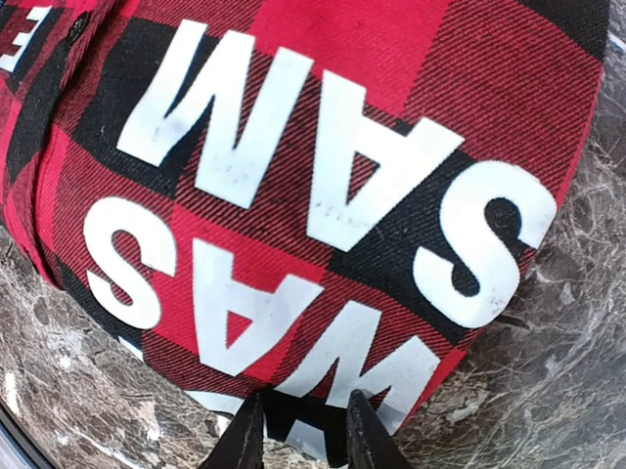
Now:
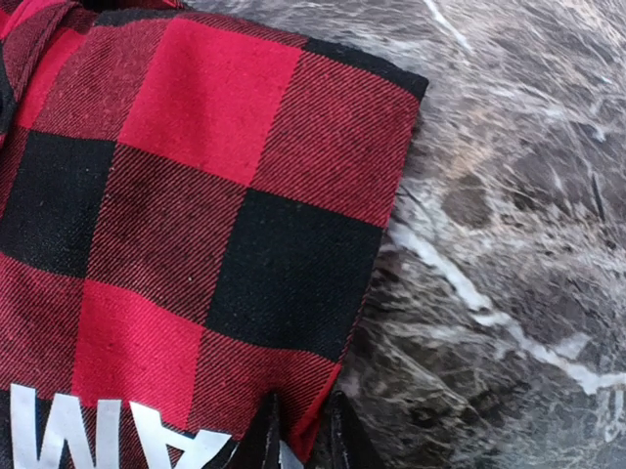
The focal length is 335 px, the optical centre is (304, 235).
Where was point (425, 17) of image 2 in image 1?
out of view
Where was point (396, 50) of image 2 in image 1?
out of view
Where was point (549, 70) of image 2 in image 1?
out of view
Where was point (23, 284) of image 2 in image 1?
moved
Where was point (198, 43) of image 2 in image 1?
out of view
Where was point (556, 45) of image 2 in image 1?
out of view
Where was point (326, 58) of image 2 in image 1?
out of view
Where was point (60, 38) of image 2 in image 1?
out of view
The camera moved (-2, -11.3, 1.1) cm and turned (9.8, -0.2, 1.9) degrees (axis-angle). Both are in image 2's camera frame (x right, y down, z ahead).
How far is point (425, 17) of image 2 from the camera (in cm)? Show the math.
Same point in image 1: out of view, so can't triangulate
Depth ≈ 10.3 cm
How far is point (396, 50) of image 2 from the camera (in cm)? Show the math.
Same point in image 1: out of view, so can't triangulate
Depth ≈ 10.5 cm
